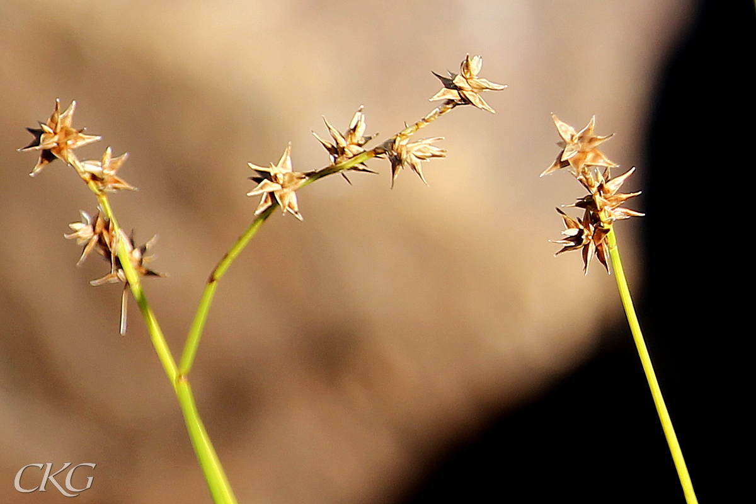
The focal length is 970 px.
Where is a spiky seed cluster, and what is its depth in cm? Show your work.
Pixel: (101, 184)
Edges: (55, 102), (123, 333)
Size in the image = √((123 - 55)² + (333 - 102)²) = 241 px
Physical size ≈ 2.3 cm
Distance = focal length · physical size / size in the image = 970 · 2.3 / 241 = 9.3 cm
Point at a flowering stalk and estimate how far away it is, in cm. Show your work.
Pixel: (340, 163)
Edges: (179, 363), (481, 63)
Size in the image = √((481 - 179)² + (363 - 63)²) = 426 px
Physical size ≈ 4.1 cm
Distance = focal length · physical size / size in the image = 970 · 4.1 / 426 = 9.3 cm
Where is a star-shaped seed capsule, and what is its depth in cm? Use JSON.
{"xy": [57, 138], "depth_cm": 8.9}
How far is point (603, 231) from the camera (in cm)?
9.3
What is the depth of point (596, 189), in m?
0.094
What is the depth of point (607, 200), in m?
0.094
